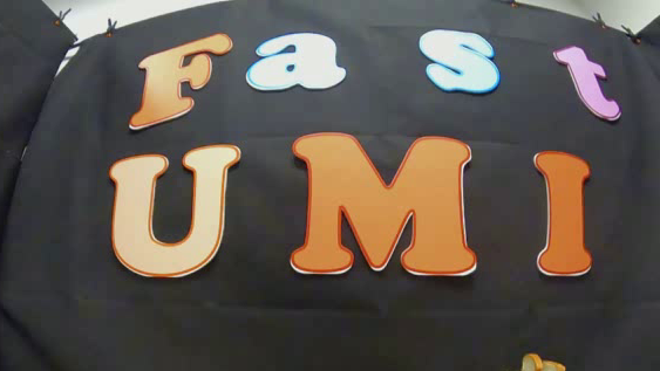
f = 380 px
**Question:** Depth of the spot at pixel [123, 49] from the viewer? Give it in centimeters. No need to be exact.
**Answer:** 107cm

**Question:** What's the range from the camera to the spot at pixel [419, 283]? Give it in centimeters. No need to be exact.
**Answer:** 72cm

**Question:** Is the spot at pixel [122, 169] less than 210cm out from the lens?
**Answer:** Yes

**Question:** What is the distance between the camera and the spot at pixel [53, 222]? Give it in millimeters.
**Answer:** 795mm

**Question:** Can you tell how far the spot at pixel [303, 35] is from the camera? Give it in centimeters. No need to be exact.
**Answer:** 101cm

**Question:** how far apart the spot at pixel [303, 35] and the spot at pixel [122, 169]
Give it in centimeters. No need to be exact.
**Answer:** 64cm

